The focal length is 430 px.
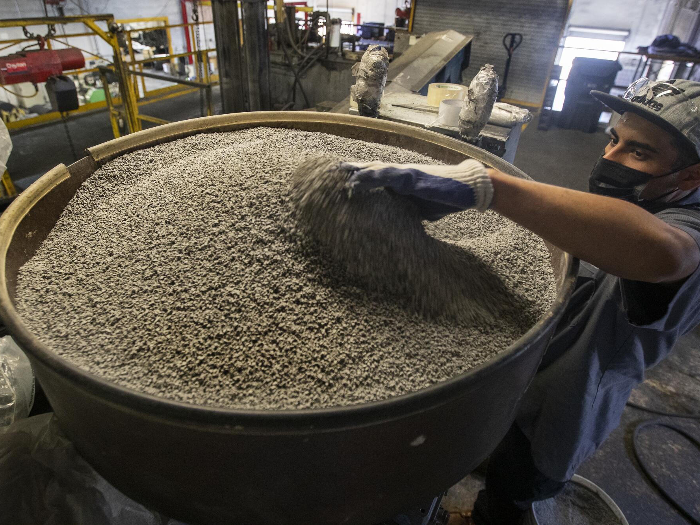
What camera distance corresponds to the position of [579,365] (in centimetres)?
118

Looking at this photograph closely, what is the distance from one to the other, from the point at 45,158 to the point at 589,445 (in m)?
5.02

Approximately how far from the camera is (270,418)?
542 mm

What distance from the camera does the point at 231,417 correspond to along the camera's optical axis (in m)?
0.54

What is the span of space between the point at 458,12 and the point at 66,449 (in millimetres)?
6597

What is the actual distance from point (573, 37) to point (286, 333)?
8.59m

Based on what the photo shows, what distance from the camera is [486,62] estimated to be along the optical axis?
6.14 m

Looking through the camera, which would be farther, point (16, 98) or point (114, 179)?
point (16, 98)

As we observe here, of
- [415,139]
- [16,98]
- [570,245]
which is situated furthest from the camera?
[16,98]

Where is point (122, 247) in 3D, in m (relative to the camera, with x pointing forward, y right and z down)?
(0.92, -0.49, -0.03)

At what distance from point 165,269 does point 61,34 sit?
19.2ft

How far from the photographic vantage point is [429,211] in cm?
96

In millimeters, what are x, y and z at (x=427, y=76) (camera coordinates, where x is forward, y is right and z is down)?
(3291, 597, -1434)

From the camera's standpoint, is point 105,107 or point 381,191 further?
point 105,107

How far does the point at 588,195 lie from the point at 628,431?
73.3 inches

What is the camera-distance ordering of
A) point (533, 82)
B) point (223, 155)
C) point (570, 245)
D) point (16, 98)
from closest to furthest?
point (570, 245), point (223, 155), point (16, 98), point (533, 82)

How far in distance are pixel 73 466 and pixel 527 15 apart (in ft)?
21.9

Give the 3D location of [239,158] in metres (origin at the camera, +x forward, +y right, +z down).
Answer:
(1.12, -0.29, -0.27)

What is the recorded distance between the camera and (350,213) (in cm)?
86

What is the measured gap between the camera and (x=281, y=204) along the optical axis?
0.92 m

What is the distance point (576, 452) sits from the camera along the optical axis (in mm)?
1265

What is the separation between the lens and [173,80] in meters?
3.36

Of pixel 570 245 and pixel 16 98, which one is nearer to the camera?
pixel 570 245
